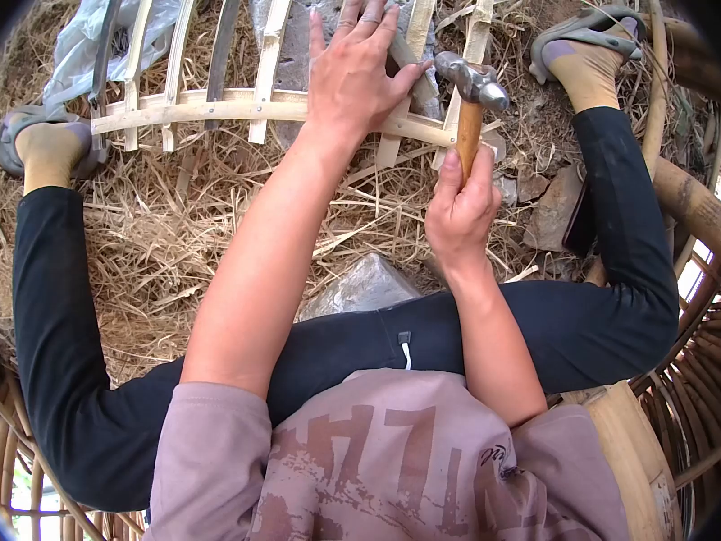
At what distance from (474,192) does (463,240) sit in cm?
4.9

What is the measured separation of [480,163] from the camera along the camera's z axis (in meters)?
0.213

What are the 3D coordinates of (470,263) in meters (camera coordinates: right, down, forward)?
(0.113, -0.007, 0.269)

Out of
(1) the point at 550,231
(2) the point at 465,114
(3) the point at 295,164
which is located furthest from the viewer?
(1) the point at 550,231

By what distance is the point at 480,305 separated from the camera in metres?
0.270

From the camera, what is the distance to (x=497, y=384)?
254 millimetres

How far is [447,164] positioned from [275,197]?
0.154 meters

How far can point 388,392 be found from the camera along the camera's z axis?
0.707 ft

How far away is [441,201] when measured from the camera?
24.3 cm

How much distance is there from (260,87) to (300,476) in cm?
34.6

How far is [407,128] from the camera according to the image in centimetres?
28.6

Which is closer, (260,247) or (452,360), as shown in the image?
(260,247)

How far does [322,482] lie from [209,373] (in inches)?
4.46

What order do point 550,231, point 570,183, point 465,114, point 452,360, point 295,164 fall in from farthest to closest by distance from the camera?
1. point 550,231
2. point 570,183
3. point 452,360
4. point 295,164
5. point 465,114

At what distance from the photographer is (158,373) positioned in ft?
0.694

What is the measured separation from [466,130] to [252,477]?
31.1 centimetres

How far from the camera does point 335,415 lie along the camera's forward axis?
0.636 ft

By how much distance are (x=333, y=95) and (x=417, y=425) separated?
289 millimetres

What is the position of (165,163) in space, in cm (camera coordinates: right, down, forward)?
(-29.4, -16.5, 32.1)

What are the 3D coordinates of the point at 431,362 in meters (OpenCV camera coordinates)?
(0.091, 0.116, 0.330)

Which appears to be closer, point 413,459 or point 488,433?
point 413,459

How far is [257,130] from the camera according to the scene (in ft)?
0.860

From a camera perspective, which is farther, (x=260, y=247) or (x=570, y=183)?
(x=570, y=183)
